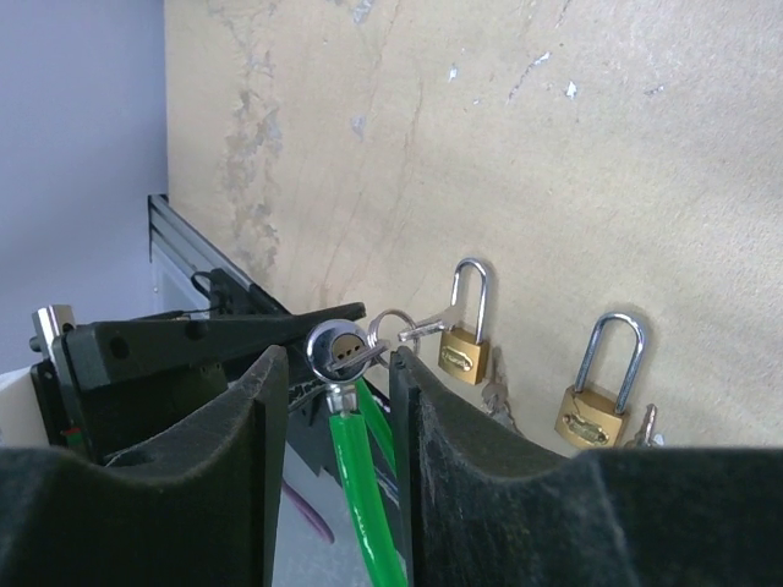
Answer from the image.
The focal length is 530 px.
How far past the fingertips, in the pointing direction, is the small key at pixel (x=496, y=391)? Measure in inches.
2.7 inches
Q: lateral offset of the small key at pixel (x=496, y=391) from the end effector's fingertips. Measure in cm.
8.8 centimeters to the right
